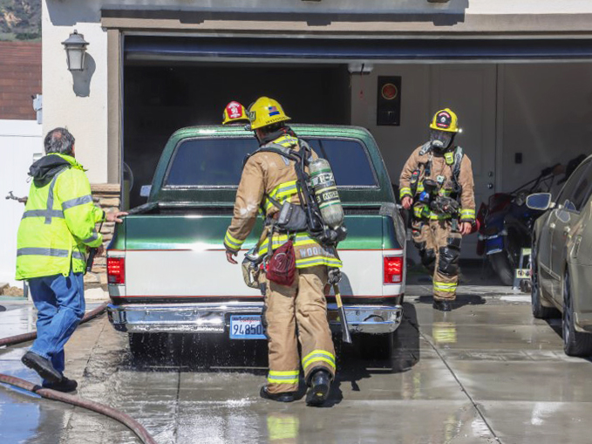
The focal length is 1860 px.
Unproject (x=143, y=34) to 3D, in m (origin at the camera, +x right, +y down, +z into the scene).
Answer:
(-1.73, -2.12, 21.04)

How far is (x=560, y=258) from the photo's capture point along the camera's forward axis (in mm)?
15002

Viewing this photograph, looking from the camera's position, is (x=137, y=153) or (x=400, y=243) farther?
(x=137, y=153)

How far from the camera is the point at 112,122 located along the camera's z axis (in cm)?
2071

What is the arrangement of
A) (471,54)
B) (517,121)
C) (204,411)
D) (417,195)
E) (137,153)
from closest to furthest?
(204,411) < (417,195) < (471,54) < (517,121) < (137,153)

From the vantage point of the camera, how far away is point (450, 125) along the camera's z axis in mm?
17823

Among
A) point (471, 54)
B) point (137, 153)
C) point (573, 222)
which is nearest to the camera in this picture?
point (573, 222)

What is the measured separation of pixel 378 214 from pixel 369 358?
3.88 ft

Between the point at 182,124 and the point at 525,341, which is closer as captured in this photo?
the point at 525,341

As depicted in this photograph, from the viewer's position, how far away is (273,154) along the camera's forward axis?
11957 millimetres

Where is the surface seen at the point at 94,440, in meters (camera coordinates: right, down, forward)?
(-1.12, 1.21, 10.32)

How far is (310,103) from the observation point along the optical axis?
3402 cm

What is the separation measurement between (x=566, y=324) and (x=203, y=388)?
3.37 metres

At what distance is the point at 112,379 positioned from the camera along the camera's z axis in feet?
42.4

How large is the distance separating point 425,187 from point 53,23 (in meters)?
5.06

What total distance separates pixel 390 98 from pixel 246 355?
45.4 feet

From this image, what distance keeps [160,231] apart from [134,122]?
70.3 ft

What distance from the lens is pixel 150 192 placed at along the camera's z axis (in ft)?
50.9

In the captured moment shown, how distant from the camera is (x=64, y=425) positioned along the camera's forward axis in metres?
10.9

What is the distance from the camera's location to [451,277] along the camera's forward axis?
18356mm

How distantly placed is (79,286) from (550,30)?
10.3m

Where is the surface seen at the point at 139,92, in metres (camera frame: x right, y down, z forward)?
(-2.84, -2.33, 33.62)

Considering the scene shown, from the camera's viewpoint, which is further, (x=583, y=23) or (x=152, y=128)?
(x=152, y=128)
